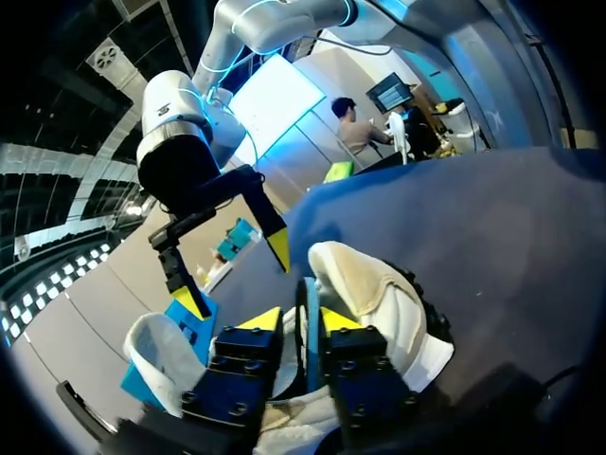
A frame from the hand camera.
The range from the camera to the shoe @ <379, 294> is 9.1 centimetres.
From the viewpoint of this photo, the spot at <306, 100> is 147.9 centimetres away.
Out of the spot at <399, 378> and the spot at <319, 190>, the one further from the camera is the spot at <319, 190>.
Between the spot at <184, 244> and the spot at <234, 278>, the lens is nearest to the spot at <234, 278>.
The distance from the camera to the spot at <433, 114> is 131.0 centimetres.
